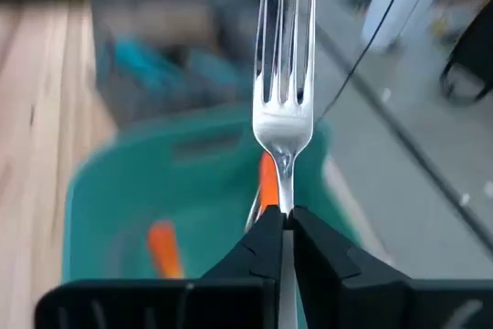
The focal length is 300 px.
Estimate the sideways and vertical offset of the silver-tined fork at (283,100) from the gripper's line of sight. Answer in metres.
left: 0.003 meters, then up: 0.039 meters
